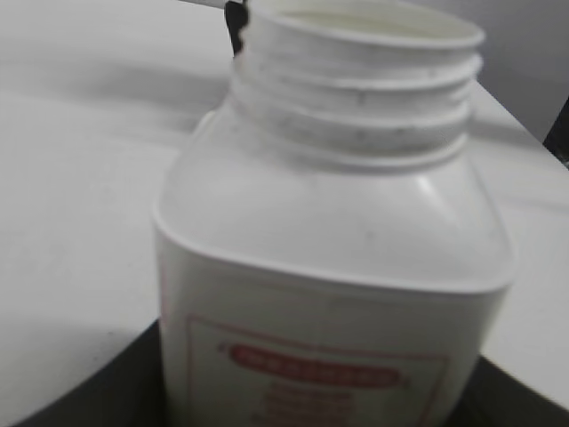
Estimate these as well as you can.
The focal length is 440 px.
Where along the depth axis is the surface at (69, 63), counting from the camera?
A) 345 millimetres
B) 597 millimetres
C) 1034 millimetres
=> A
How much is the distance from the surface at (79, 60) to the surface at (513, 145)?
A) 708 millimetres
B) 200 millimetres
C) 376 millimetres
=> C
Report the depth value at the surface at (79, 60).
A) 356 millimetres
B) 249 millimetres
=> A
